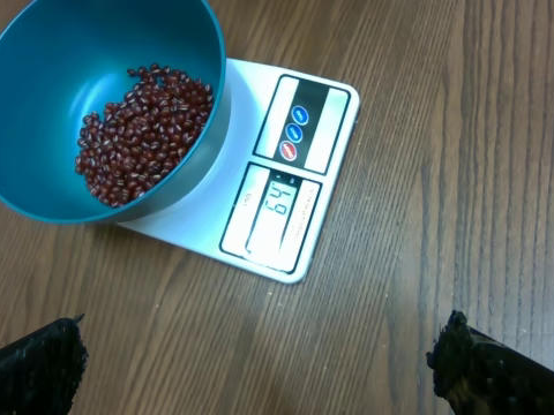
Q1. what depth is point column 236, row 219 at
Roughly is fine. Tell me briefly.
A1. It's 264 mm away.

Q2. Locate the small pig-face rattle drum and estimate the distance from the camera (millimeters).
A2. No small pig-face rattle drum in view, so I can't say.

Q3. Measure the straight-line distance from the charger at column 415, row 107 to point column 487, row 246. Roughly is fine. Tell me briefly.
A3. I can't tell, because I don't see any charger.

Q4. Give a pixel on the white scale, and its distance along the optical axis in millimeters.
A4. column 293, row 219, 261 mm

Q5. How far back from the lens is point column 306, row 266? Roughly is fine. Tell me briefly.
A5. 255 mm or so.

